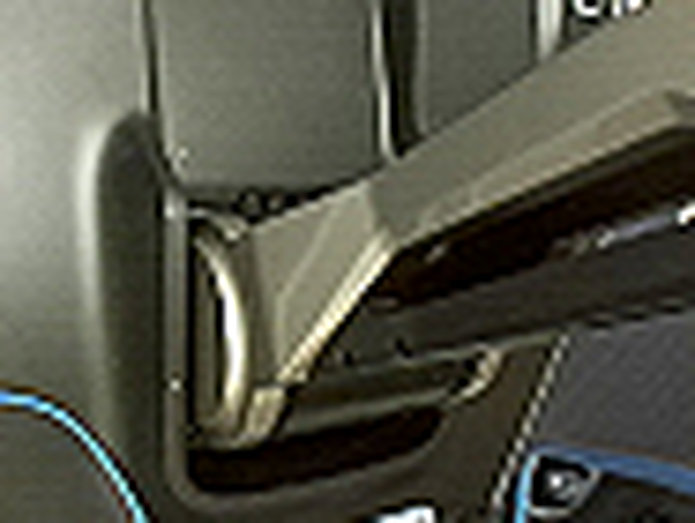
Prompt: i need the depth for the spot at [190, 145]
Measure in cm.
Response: The spot at [190, 145] sits about 42.0cm away.

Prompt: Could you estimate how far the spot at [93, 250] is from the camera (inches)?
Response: Estimated at 13.6in.

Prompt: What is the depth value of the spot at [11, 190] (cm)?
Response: The spot at [11, 190] sits about 32.3cm away.

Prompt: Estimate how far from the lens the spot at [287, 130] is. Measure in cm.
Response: Depth: 46.1cm.

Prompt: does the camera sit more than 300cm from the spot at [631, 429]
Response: No.

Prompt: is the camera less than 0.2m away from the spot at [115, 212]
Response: No.

